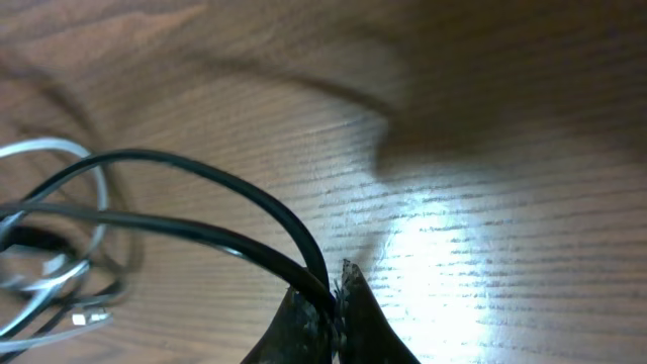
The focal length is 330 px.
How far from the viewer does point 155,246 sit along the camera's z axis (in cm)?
18.9

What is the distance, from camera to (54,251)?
0.221m

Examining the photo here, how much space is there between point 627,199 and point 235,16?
149 mm

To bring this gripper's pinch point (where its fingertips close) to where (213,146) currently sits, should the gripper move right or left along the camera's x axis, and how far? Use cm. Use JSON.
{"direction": "left", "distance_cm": 4.9}

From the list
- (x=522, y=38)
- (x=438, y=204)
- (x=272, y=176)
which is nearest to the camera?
(x=522, y=38)

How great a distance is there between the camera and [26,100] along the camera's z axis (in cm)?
18.7

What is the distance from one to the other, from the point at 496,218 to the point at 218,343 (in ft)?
0.562

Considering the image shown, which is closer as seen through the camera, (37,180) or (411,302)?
(411,302)

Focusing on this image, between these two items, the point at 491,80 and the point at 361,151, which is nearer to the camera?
the point at 491,80

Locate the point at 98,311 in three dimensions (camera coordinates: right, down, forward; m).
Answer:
(-0.161, 0.095, 0.235)

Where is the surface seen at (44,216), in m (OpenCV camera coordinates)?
(-0.177, 0.023, 0.209)

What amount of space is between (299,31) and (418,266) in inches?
4.03

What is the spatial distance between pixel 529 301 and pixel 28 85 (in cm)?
26.8

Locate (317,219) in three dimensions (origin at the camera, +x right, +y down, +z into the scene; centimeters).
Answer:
(-0.1, 1.7, 14.4)

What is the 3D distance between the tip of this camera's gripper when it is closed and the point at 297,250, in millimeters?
58

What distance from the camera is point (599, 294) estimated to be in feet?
0.370

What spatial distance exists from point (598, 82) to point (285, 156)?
0.107 m

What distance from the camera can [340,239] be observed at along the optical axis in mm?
143

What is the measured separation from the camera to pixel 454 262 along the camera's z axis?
0.419 ft

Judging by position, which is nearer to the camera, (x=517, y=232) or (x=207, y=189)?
(x=517, y=232)

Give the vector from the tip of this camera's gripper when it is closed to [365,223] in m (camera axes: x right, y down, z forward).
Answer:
(0.019, -0.017, 0.041)

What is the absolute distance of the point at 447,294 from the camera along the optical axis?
133mm

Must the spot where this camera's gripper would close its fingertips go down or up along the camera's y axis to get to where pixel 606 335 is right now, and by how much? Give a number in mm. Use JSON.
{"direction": "down", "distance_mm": 20}

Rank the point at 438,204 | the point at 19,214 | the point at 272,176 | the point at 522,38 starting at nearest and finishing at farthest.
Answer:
the point at 522,38, the point at 438,204, the point at 272,176, the point at 19,214

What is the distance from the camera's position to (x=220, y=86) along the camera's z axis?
0.457 ft

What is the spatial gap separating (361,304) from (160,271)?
16.2cm

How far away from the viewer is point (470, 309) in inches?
5.19
